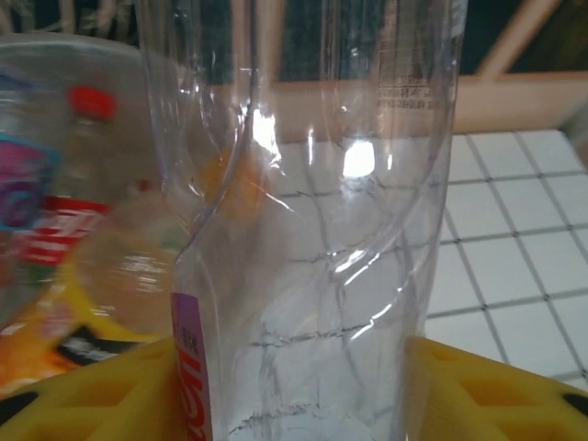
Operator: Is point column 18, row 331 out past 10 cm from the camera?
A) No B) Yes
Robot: B
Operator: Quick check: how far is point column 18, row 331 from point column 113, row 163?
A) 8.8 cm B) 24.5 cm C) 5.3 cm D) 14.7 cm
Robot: D
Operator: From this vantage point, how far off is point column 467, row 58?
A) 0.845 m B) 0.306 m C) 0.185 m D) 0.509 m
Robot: D
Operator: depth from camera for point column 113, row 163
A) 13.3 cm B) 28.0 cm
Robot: B
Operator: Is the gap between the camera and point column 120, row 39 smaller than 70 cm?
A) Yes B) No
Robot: A
